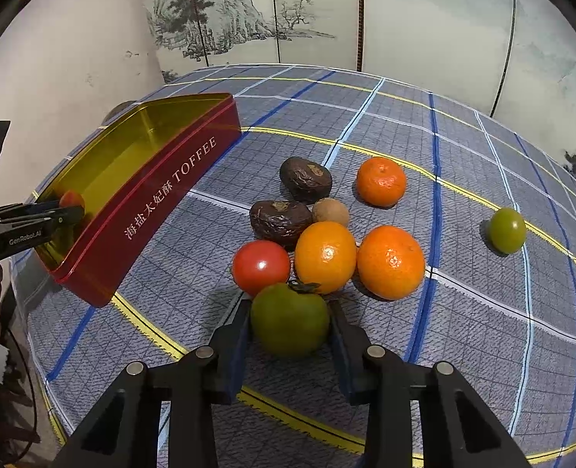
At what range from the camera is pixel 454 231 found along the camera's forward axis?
151mm

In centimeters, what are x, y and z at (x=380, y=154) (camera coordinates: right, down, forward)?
(8.9, -7.7, 20.9)

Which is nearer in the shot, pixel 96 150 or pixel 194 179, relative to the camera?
pixel 194 179

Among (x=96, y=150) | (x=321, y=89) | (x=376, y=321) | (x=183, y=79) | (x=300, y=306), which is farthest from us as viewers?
(x=183, y=79)

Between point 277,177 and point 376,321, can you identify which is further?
point 277,177

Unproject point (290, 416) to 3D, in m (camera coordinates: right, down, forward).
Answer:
(0.001, 0.088, 0.091)

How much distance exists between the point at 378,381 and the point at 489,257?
151 mm

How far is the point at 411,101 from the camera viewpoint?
0.314m

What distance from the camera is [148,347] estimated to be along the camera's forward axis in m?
0.114

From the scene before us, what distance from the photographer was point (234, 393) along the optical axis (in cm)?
6.4

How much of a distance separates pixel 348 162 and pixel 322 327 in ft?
0.515

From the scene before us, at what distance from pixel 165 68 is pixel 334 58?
128.7 centimetres

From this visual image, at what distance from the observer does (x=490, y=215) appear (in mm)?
160

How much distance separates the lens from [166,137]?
0.270 meters

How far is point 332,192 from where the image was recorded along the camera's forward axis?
0.597 feet

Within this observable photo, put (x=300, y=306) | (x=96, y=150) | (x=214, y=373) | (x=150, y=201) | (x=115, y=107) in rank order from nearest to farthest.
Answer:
(x=214, y=373)
(x=300, y=306)
(x=150, y=201)
(x=96, y=150)
(x=115, y=107)

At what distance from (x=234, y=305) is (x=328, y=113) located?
0.254 m

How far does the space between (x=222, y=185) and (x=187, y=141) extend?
0.162 ft

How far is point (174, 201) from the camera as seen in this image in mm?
182

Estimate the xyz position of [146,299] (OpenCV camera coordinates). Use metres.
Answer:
(-0.095, 0.043, 0.135)

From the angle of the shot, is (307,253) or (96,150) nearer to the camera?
(307,253)

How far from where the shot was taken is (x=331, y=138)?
9.08 inches

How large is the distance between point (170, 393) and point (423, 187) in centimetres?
22.1
